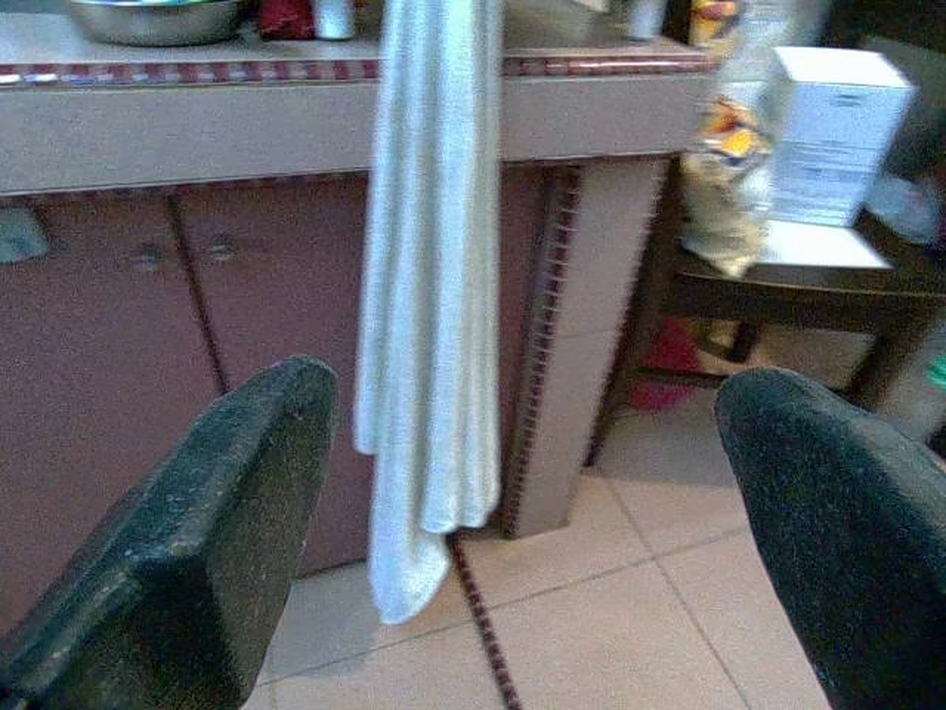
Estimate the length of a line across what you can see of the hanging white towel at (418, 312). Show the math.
Physical size ≈ 11.7 cm
Edge pixels: (360, 312), (496, 313)
Size in pixels = sqrt((496 - 360)^2 + (313 - 312)^2) = 136 px
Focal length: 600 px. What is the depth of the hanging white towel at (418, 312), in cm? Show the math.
Distance = focal length * physical size / size in pixels = 600 * 11.7 / 136 = 51.6 cm
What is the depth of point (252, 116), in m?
0.404
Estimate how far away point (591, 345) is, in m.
0.716
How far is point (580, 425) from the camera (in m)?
0.809
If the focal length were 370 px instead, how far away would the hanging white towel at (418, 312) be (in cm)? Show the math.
Distance = focal length * physical size / size in pixels = 370 * 11.7 / 136 = 31.8 cm
